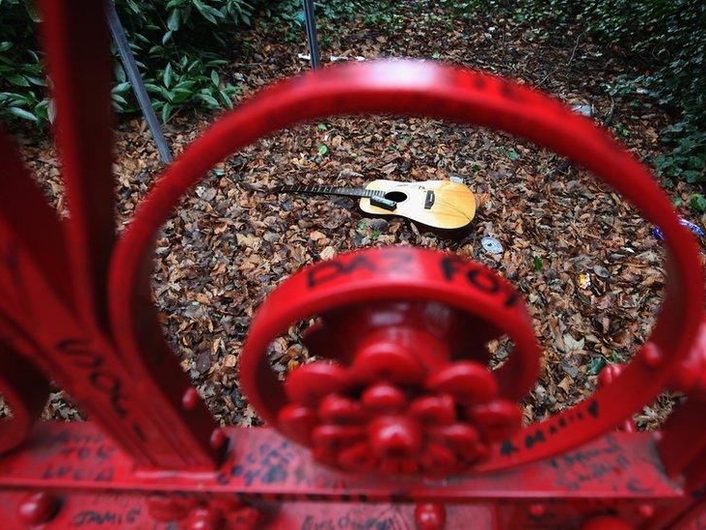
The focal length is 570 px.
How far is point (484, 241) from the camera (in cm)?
236.3
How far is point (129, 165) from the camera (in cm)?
242.0
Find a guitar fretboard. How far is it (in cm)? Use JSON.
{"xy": [332, 191], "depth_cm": 244.7}
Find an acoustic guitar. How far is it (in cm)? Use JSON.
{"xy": [409, 201], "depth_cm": 243.2}
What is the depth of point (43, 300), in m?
0.478
